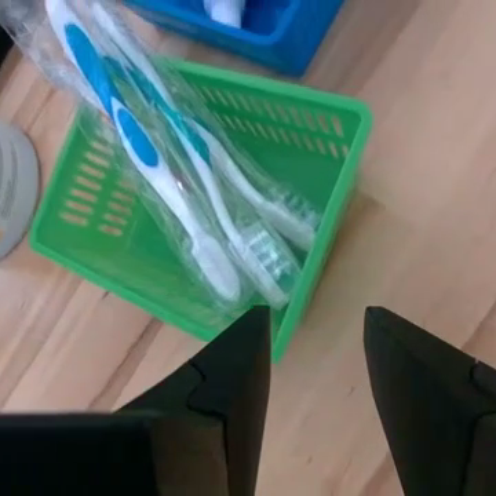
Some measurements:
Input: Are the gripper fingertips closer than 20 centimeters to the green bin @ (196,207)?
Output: yep
